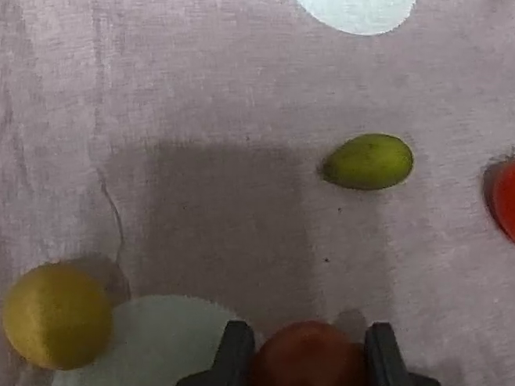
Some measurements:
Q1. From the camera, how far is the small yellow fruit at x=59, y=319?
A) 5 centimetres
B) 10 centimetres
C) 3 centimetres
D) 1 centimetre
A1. B) 10 centimetres

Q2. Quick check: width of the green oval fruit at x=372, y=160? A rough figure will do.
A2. 2 centimetres

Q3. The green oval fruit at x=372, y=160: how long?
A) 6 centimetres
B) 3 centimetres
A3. B) 3 centimetres

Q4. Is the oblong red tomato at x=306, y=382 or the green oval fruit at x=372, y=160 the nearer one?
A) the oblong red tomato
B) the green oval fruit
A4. A) the oblong red tomato

